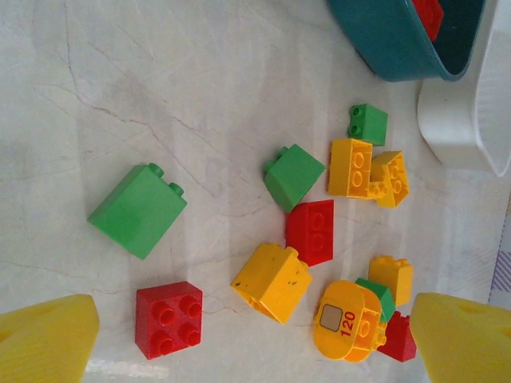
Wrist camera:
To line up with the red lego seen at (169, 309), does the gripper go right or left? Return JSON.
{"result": "left"}

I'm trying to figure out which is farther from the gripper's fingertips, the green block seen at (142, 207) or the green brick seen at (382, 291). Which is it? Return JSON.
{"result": "green brick"}

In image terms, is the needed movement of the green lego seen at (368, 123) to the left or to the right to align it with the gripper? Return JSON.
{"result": "left"}

